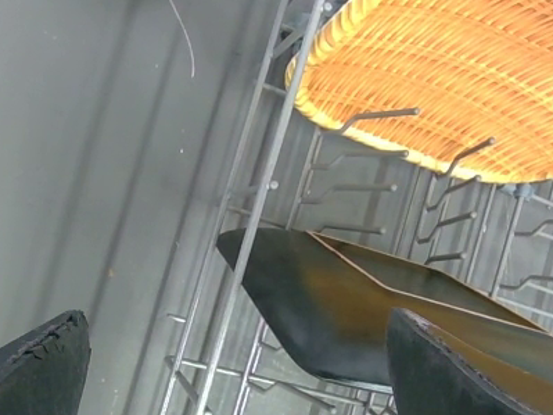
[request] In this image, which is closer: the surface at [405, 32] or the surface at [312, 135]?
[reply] surface at [405, 32]
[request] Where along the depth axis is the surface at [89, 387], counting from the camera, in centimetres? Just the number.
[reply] 37.0
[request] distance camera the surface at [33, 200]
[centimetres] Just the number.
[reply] 36.6
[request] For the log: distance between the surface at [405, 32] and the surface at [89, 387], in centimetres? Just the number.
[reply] 30.5
